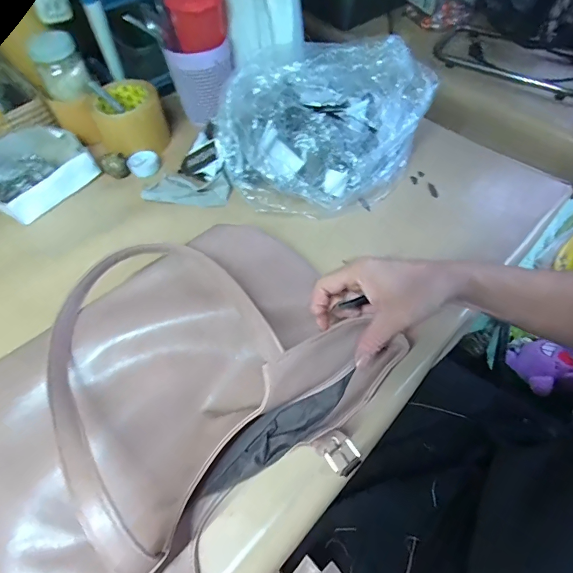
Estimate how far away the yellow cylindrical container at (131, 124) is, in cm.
58.7
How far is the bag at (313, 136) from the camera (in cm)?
51.1
